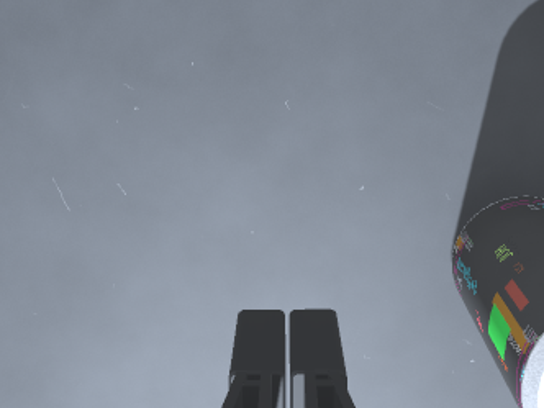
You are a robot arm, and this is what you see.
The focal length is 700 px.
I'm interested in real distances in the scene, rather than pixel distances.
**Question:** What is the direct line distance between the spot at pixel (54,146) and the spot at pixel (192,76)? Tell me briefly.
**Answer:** I'd say 76 mm.

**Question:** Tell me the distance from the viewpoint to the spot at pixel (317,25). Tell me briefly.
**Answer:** Around 315 mm.

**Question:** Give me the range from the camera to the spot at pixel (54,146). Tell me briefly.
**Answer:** I'd estimate 337 mm.

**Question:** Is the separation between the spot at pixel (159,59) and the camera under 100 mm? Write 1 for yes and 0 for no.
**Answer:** 0

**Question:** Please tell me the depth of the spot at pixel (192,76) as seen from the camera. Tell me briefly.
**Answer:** Estimated at 324 mm.

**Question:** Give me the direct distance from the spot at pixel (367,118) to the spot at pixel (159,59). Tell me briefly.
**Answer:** 101 mm or so.

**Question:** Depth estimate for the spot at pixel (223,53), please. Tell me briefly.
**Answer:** The camera is 320 mm from the spot at pixel (223,53).

